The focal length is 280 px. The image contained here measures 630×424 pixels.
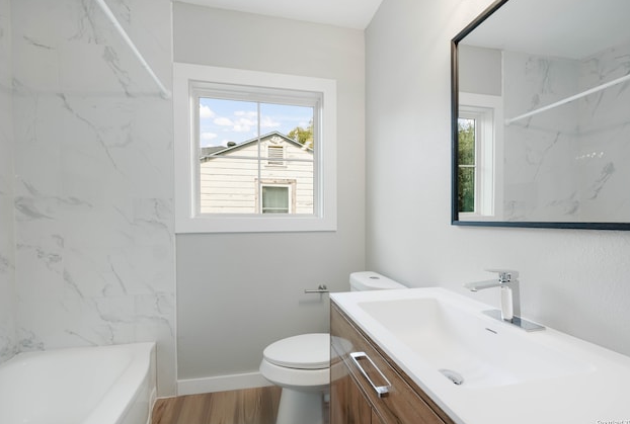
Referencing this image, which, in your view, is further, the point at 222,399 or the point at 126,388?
the point at 222,399

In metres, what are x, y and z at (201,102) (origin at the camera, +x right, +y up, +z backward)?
(-0.77, 0.73, -1.92)

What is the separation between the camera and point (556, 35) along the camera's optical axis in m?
0.78

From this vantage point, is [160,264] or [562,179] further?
[160,264]

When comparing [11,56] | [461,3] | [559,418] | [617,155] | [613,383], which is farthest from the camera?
[11,56]

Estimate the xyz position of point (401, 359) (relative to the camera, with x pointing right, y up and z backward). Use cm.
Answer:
(20, -34, -64)

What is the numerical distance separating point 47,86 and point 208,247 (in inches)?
50.4

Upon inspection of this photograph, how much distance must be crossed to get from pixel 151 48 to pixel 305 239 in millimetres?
1533

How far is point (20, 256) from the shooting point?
1.61 meters

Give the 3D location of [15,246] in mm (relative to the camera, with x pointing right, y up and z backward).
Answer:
(-1692, -196, -1604)

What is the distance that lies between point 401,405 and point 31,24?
99.6 inches

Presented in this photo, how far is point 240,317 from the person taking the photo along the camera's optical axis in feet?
6.14

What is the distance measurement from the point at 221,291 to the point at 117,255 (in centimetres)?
65

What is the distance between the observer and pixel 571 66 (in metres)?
0.74

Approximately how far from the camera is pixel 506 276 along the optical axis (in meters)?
0.83

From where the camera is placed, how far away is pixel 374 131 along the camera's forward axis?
1.91 meters

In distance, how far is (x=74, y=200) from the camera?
65.3 inches

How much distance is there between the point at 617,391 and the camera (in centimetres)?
50

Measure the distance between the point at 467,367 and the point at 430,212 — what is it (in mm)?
671

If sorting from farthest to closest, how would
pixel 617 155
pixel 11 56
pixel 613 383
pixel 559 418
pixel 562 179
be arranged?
pixel 11 56, pixel 562 179, pixel 617 155, pixel 613 383, pixel 559 418

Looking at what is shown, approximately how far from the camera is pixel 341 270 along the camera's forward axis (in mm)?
2020

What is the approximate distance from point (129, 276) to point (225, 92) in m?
1.33

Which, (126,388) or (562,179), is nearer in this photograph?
(562,179)
